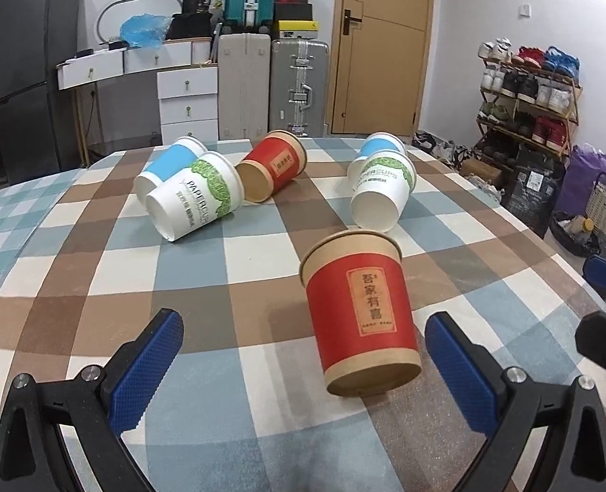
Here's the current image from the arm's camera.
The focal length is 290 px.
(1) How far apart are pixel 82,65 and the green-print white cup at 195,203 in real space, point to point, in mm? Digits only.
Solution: 1619
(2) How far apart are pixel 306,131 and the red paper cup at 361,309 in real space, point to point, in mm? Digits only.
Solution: 1710
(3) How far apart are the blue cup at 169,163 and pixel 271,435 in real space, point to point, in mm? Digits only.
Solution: 284
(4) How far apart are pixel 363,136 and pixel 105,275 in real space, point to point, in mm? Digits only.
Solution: 2449
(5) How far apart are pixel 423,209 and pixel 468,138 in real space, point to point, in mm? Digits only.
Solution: 2079
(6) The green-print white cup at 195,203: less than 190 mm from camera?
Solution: no
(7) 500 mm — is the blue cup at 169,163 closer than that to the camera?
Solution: yes
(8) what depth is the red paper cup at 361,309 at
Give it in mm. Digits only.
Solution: 145
